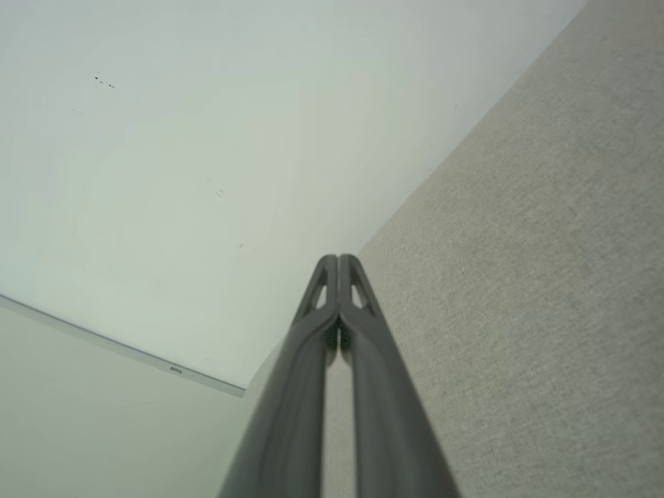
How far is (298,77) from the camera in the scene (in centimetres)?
54.4

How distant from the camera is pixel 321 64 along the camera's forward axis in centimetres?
53.1

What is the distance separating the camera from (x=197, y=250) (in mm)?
787

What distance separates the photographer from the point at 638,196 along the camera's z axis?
0.179m

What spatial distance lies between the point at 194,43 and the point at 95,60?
0.593ft

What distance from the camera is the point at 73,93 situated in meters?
0.590

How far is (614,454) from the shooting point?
0.464 ft

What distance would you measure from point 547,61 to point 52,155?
33.54 inches

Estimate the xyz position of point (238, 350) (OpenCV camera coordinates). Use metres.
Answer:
(-0.280, 0.304, 1.017)

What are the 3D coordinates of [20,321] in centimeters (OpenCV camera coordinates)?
(-87.6, 20.4, 92.4)

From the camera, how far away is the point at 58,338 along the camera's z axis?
95.6 centimetres

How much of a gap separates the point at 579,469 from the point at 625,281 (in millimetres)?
94

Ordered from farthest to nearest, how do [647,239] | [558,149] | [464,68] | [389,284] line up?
1. [464,68]
2. [389,284]
3. [558,149]
4. [647,239]

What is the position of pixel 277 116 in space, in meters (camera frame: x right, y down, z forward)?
(-0.096, -0.231, 0.585)

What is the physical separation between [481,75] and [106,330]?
1.169 metres

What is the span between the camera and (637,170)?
186mm

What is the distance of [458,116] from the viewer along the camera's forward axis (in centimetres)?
55.7

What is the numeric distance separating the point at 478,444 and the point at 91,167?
801 millimetres

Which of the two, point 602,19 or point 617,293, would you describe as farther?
point 602,19

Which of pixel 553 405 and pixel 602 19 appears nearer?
pixel 553 405

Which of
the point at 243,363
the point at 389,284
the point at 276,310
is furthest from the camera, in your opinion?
the point at 243,363

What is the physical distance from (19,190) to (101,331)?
486mm
